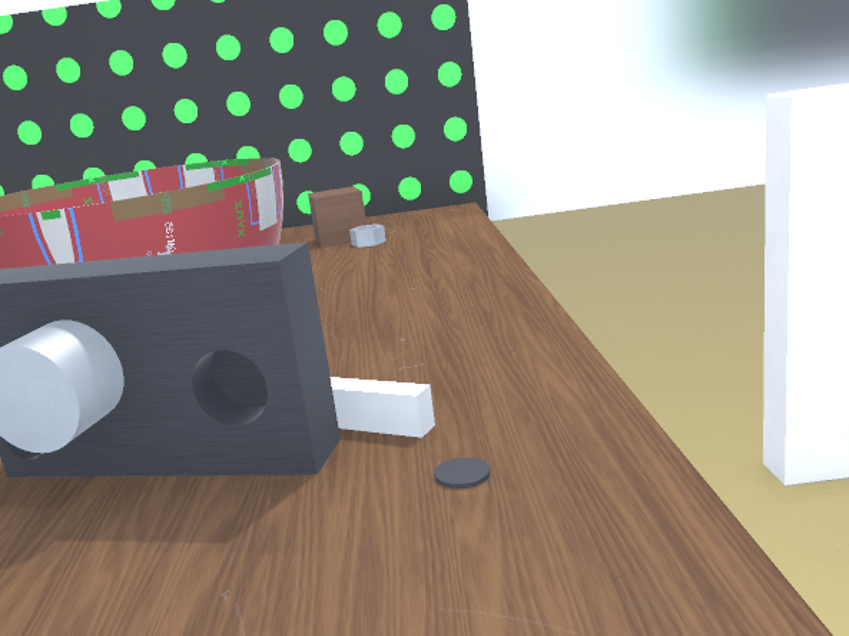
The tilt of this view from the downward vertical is 74 degrees.
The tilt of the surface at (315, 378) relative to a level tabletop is 90 degrees.
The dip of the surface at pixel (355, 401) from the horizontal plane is 90 degrees.
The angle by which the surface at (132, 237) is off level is 83 degrees.
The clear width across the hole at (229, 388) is 3 cm.
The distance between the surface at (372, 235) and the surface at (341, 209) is 4 cm.
